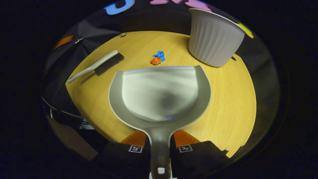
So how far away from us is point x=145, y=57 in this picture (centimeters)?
It's roughly 27.9 centimeters from the lens.

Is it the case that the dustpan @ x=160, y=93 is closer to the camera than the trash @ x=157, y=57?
yes

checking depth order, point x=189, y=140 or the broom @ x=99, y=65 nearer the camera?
Point x=189, y=140 is in front.

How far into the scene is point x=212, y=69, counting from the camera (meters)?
About 0.236 meters from the camera.

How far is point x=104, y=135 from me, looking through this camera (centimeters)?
Looks like 14.8 centimeters.

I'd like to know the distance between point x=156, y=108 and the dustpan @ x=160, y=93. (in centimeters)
I'd say 3.8 centimeters.

